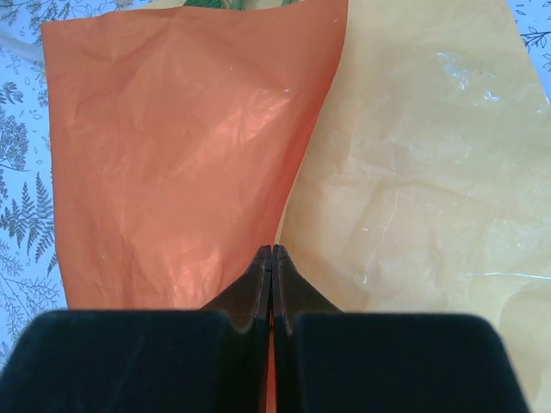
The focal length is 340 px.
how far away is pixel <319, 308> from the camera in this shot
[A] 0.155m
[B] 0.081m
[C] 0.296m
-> [B]
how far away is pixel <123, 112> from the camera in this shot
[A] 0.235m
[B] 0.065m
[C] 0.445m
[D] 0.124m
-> [A]
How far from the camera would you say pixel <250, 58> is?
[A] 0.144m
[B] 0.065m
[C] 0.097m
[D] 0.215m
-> [D]
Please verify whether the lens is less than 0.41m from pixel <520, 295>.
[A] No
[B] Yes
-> [B]
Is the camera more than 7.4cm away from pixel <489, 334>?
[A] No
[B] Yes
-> [A]
